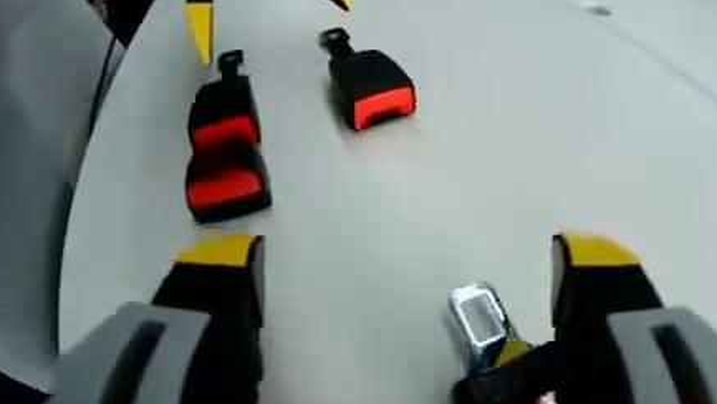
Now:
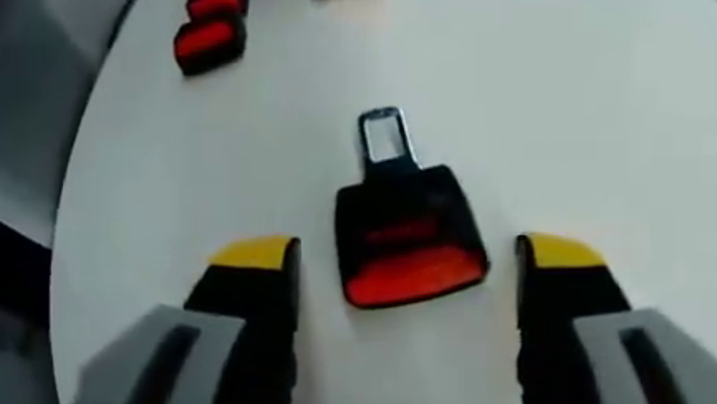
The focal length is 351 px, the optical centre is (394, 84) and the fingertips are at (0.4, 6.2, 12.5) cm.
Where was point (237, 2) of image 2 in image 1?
[252, 131]
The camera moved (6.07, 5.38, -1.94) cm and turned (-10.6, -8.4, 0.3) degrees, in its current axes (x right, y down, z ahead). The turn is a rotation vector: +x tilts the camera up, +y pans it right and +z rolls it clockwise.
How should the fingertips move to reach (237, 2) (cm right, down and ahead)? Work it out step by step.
In image 1: (252, 131)
Lens distortion: too large to triangulate
Depth ~ 25.1 cm
Right of the camera ~ -12.4 cm
Down from the camera ~ -6.5 cm
Offset = (right, down, depth) - fingertips = (-12.4, -6.5, 25.1) - (0.4, 6.2, 12.5) = (-12.8, -12.7, 12.6) cm
Between the fingers? no
